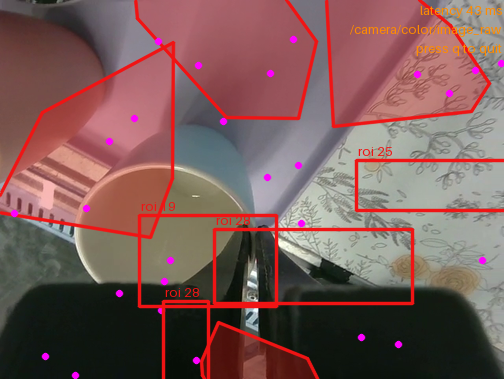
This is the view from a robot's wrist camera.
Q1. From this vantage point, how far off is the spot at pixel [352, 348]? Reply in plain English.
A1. Somewhere near 0.03 metres.

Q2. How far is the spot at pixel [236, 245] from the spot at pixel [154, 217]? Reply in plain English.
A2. Estimated: 0.10 metres.

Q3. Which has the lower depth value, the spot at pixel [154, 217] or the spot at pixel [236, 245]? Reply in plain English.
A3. The spot at pixel [236, 245] is closer.

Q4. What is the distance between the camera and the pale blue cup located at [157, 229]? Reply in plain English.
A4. About 0.19 metres.

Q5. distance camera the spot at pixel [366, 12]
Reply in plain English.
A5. The depth is 0.17 metres.

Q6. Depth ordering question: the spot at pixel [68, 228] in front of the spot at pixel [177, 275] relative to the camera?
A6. No.

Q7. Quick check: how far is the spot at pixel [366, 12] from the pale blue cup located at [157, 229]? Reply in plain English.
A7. It's about 0.17 metres.

